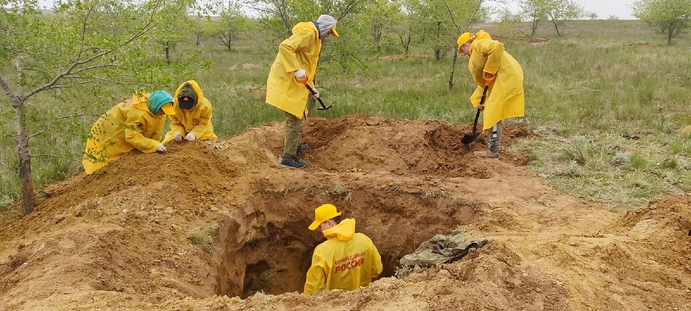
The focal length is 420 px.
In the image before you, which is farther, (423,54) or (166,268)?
(423,54)

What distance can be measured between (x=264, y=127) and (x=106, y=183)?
8.51 ft

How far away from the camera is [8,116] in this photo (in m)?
3.43

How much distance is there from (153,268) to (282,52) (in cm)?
262

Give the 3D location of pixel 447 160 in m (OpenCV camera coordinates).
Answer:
(1.38, 0.06, 5.69)

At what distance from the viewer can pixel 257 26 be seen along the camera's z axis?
8.08 meters

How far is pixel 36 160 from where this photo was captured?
18.6ft

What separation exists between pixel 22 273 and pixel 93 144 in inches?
96.9

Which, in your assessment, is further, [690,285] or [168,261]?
[168,261]

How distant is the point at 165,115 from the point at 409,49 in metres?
7.99

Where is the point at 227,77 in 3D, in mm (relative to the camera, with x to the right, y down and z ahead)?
(-3756, -2465, 13391)

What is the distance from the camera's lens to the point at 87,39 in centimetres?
344

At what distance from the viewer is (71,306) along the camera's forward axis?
2432 mm

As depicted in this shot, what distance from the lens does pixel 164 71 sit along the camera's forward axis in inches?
139

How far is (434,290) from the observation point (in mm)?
2494

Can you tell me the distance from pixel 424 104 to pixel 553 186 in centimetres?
428

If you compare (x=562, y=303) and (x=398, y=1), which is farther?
(x=398, y=1)

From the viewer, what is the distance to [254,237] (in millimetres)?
4648

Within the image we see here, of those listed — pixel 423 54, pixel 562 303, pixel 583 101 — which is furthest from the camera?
pixel 423 54

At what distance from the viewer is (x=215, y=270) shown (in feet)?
12.1

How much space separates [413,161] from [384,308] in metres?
3.21

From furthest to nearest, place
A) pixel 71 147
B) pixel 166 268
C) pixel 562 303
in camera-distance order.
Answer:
pixel 71 147
pixel 166 268
pixel 562 303

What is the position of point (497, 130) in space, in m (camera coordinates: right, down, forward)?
(1.97, -0.33, 5.44)
